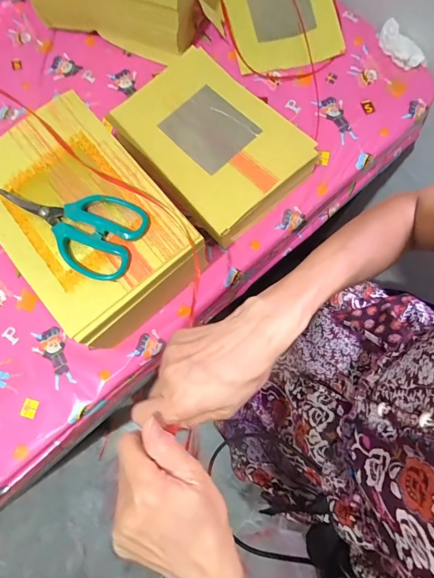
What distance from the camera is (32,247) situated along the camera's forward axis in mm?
341

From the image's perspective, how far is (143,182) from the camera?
13.88 inches

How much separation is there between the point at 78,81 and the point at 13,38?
0.475 feet

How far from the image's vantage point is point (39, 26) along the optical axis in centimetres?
54.1

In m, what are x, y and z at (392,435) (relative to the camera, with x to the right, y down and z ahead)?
(0.150, 0.126, 0.286)

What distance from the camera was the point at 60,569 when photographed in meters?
1.046

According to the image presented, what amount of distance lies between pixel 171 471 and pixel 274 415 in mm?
285

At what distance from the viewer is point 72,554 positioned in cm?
106.2

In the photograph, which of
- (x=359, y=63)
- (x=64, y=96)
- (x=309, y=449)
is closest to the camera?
(x=64, y=96)

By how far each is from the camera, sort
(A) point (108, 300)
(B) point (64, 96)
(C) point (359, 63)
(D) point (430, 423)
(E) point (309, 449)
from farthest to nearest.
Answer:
1. (C) point (359, 63)
2. (E) point (309, 449)
3. (B) point (64, 96)
4. (A) point (108, 300)
5. (D) point (430, 423)

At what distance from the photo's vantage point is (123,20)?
1.591 ft

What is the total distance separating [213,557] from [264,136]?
0.433m

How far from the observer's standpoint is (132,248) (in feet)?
1.109

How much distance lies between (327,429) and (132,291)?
0.947ft

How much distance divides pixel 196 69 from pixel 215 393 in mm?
434

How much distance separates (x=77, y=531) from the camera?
1.079 m

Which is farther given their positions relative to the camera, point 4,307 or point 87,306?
point 4,307

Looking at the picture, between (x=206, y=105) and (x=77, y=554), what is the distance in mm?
1326

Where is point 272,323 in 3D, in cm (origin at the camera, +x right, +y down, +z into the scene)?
(4.3, 2.7, 25.9)

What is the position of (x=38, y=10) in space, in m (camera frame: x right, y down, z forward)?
(-0.270, -0.422, 0.507)

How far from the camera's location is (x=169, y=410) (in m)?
0.251

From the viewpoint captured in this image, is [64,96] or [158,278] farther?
[64,96]

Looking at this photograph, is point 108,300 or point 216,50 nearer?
point 108,300
